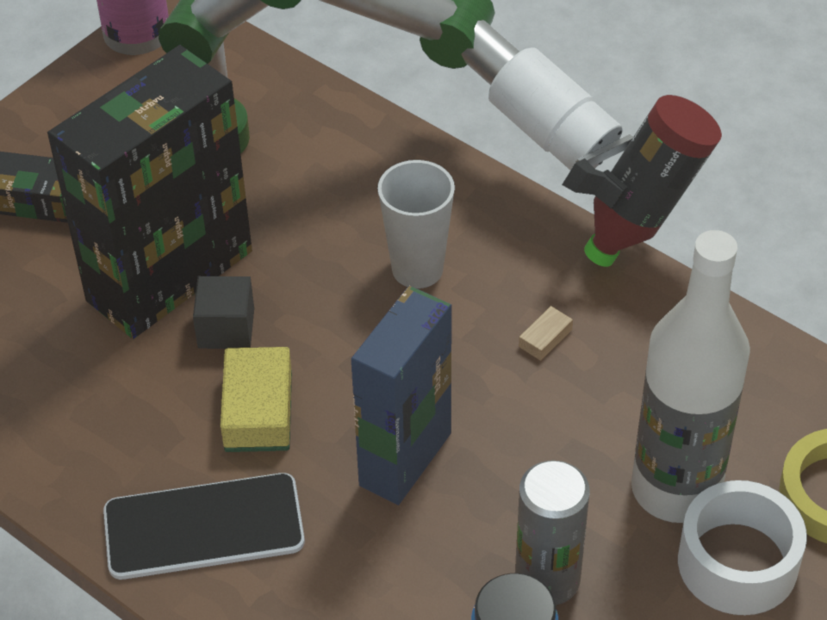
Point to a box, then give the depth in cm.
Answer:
[153,189], 158.3 cm

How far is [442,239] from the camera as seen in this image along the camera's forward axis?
167.4 cm

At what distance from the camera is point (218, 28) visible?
1.693 metres

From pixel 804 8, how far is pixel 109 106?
78.82 inches

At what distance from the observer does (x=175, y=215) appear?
64.04 inches

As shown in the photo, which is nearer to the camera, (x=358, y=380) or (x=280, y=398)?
(x=358, y=380)

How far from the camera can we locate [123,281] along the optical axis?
162.2 centimetres

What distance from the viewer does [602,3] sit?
3309mm

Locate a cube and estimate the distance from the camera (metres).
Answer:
[223, 312], 1.640 metres

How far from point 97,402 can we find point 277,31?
173.1 cm

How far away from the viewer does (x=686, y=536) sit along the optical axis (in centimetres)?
148.4

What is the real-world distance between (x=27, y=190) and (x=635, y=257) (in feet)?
1.872

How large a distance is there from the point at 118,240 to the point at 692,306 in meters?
0.502

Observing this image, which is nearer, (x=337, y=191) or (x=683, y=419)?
(x=683, y=419)

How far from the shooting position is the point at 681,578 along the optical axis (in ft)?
4.971

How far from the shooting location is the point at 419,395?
1.499 m

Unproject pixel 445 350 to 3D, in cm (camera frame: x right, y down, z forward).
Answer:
(2.6, 3.2, 150.9)

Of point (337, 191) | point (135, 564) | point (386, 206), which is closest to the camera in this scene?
point (135, 564)

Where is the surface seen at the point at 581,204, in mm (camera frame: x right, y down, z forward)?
(268, -169, 2998)
